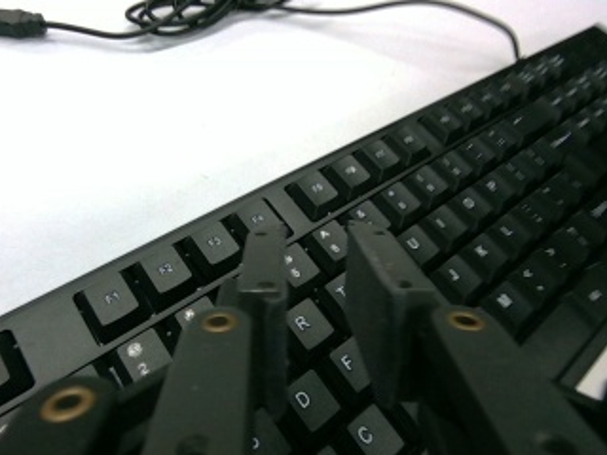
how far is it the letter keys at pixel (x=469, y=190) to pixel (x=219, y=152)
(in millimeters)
around 115 millimeters
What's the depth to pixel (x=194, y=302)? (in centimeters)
around 13.1 centimeters
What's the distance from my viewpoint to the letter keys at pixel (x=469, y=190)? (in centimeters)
around 18.4 centimeters
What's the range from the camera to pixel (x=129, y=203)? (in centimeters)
around 16.9 centimeters
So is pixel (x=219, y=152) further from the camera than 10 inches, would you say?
no
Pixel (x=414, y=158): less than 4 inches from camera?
no
